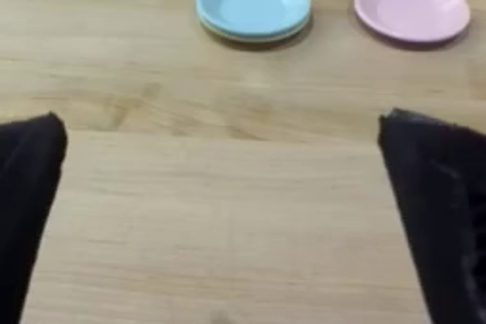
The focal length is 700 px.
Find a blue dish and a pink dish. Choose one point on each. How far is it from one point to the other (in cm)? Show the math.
Blue dish: at (254, 2), depth ≈ 49.0 cm
Pink dish: at (410, 8), depth ≈ 49.0 cm
Offset across the image ≈ 11.0 cm
Depth offset = 49.0 - 49.0 = 0.0 cm
Distance = √(offset across the image² + depth offset²) = √(11.0² + 0.0²) = 11.0 cm
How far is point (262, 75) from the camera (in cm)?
44.5
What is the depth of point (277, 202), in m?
0.365
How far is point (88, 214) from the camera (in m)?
0.358
